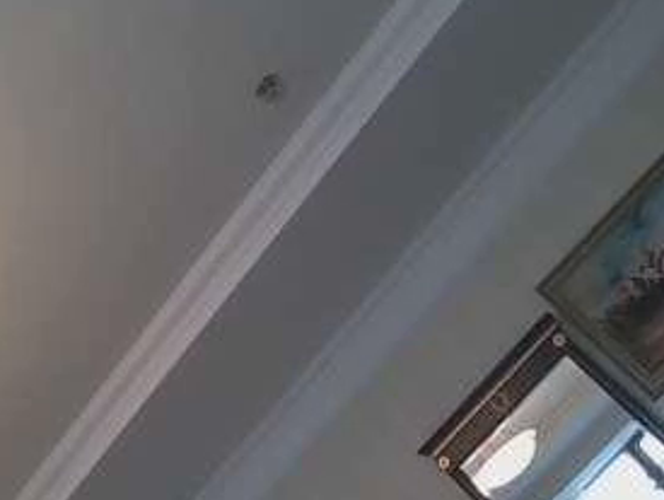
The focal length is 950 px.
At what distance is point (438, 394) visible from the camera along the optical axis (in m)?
3.825

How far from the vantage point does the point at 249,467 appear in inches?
161.62

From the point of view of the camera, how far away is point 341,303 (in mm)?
3825

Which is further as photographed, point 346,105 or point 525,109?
point 525,109

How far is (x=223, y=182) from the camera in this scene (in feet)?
9.772

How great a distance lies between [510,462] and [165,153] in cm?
182.3

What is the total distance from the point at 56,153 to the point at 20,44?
355 mm

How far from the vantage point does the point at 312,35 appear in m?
2.822

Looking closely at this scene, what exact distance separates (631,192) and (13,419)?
7.760 feet

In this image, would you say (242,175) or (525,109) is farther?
(525,109)

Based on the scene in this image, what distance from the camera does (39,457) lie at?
10.837ft

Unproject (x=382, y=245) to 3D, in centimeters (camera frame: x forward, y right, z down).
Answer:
(373.1, 19.3, -1.2)

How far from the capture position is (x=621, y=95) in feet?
12.165

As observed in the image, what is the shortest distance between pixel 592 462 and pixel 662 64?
1491mm

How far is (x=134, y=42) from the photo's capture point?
2.352 metres

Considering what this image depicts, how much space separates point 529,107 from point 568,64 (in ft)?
0.679

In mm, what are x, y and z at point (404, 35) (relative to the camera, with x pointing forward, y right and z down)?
(3033, 218, -653)

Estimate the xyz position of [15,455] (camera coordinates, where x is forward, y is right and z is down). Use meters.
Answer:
(3.191, -1.106, 0.716)

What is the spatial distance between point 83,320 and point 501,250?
5.577 ft

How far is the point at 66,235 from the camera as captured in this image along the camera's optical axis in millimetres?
2639
